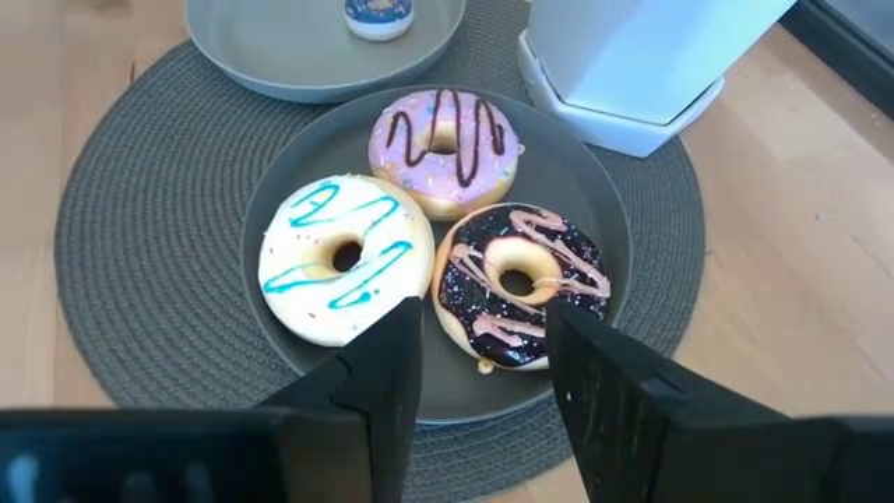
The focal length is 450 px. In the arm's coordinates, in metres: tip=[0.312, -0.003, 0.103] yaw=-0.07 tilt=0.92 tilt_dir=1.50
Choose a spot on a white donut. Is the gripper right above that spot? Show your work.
White donut: pixel (345, 210)
Going straight down, the gripper lands at: (470, 420)
Gap right in the image: about -0.059 m
Gap up in the image: about 0.090 m
Image right, in the arm's axes = (cos(yaw), sin(yaw)) = (cos(-0.07), sin(-0.07)) = (0.998, -0.070)
Image up, in the arm's axes = (-sin(yaw), cos(yaw)) = (0.070, 0.998)
Move = gap right * image right + gap up * image up = -0.059 * (0.998, -0.070) + 0.090 * (0.070, 0.998) = (-0.053, 0.094) m
Goal = tip + move = (0.312, -0.003) + (-0.053, 0.094) = (0.259, 0.091) m
Distance to move = sqrt((-0.053)^2 + 0.094^2) = 0.108 m
Lined up (within 0.02 m)? 0.108 >= 0.02, so no
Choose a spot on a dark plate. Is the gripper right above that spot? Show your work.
Dark plate: pixel (563, 182)
Going straight down, the gripper lands at: (470, 420)
Gap right in the image: about 0.059 m
Gap up in the image: about 0.137 m
Image right, in the arm's axes = (cos(yaw), sin(yaw)) = (cos(-0.07), sin(-0.07)) = (0.998, -0.070)
Image up, in the arm's axes = (-sin(yaw), cos(yaw)) = (0.070, 0.998)
Move = gap right * image right + gap up * image up = 0.059 * (0.998, -0.070) + 0.137 * (0.070, 0.998) = (0.068, 0.133) m
Goal = tip + move = (0.312, -0.003) + (0.068, 0.133) = (0.380, 0.130) m
Distance to move = sqrt(0.068^2 + 0.133^2) = 0.149 m
Lined up (within 0.02 m)? 0.149 >= 0.02, so no
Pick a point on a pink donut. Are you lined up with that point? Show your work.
Pink donut: pixel (444, 148)
Going straight down, the gripper lands at: (470, 420)
Gap right in the image: about -0.012 m
Gap up in the image: about 0.145 m
Image right, in the arm's axes = (cos(yaw), sin(yaw)) = (cos(-0.07), sin(-0.07)) = (0.998, -0.070)
Image up, in the arm's axes = (-sin(yaw), cos(yaw)) = (0.070, 0.998)
Move = gap right * image right + gap up * image up = -0.012 * (0.998, -0.070) + 0.145 * (0.070, 0.998) = (-0.002, 0.146) m
Goal = tip + move = (0.312, -0.003) + (-0.002, 0.146) = (0.310, 0.143) m
Distance to move = sqrt((-0.002)^2 + 0.146^2) = 0.146 m
Lined up (within 0.02 m)? 0.146 >= 0.02, so no
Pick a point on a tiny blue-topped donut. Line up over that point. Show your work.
Tiny blue-topped donut: pixel (380, 23)
Going straight down, the gripper lands at: (470, 420)
Gap right in the image: about -0.059 m
Gap up in the image: about 0.264 m
Image right, in the arm's axes = (cos(yaw), sin(yaw)) = (cos(-0.07), sin(-0.07)) = (0.998, -0.070)
Image up, in the arm's axes = (-sin(yaw), cos(yaw)) = (0.070, 0.998)
Move = gap right * image right + gap up * image up = -0.059 * (0.998, -0.070) + 0.264 * (0.070, 0.998) = (-0.040, 0.268) m
Goal = tip + move = (0.312, -0.003) + (-0.040, 0.268) = (0.272, 0.265) m
Distance to move = sqrt((-0.040)^2 + 0.268^2) = 0.271 m
Lined up before moving (within 0.02 m)? 0.271 >= 0.02, so no
